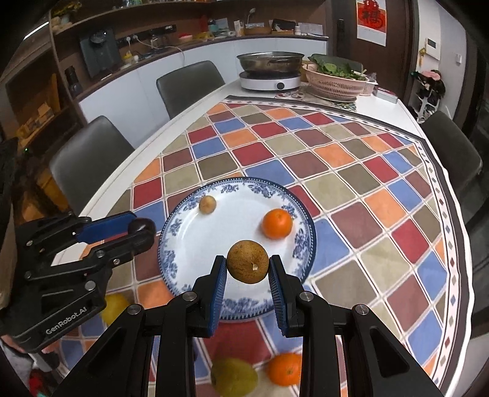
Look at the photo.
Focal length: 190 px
Q1. If the photo is revealed on screen with an upward wipe, which of the orange at (277, 221) or the green pear-like fruit at (228, 371) shows up first?
1. the green pear-like fruit
2. the orange
A1. 1

Q2. If a fog effect that thickens with distance were added to this image, which of the brown round fruit at (247, 261) or the orange at (277, 221) would stay more clearly visible?
1. the brown round fruit
2. the orange
A2. 1

Q3. With only the camera's flash lighting them and equally reflective surfaces, which should I tell someone will look brighter, the orange at (277, 221) or the brown round fruit at (247, 261)?
1. the orange
2. the brown round fruit
A3. 2

